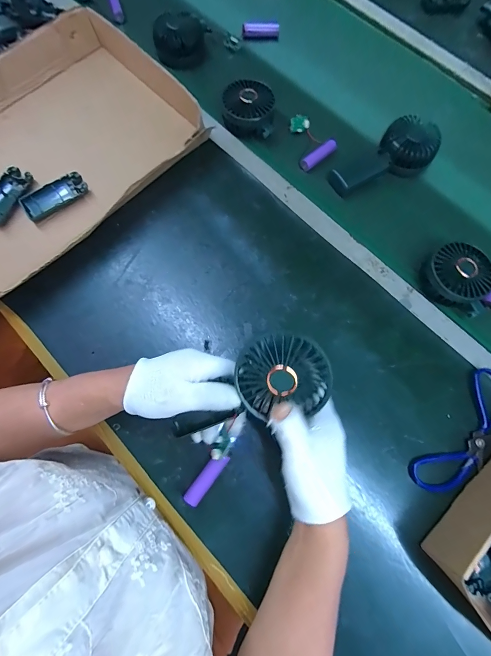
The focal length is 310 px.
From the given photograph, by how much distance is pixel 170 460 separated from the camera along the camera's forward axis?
0.37 metres

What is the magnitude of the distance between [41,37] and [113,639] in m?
0.74

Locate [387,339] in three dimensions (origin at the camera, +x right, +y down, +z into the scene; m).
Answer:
(0.188, 0.015, 0.407)

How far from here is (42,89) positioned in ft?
1.71

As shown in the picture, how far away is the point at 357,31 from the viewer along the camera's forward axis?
58.8cm

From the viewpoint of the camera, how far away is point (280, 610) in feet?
0.92

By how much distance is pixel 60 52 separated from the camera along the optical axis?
0.50m

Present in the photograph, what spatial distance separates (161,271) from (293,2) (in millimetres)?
652

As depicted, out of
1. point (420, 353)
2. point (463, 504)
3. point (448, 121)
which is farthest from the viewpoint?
point (448, 121)

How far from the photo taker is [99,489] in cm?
26.6

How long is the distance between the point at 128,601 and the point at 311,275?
1.260 ft

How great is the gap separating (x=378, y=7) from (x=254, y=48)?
263mm

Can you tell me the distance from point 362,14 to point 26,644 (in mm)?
952

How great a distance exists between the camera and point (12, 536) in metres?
0.20

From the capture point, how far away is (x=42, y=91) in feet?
1.72

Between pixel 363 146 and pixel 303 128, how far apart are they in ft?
0.34

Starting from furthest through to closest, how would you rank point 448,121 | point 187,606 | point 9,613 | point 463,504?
point 448,121 > point 463,504 > point 187,606 > point 9,613

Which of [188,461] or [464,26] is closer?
[188,461]

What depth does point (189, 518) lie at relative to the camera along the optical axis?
13.90 inches

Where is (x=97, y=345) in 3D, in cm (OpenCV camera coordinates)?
(-19.7, 2.3, 40.7)

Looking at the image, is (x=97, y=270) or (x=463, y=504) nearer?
(x=463, y=504)

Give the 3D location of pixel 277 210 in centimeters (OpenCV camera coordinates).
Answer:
(4.8, -17.4, 45.2)

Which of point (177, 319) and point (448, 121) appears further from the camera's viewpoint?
point (448, 121)
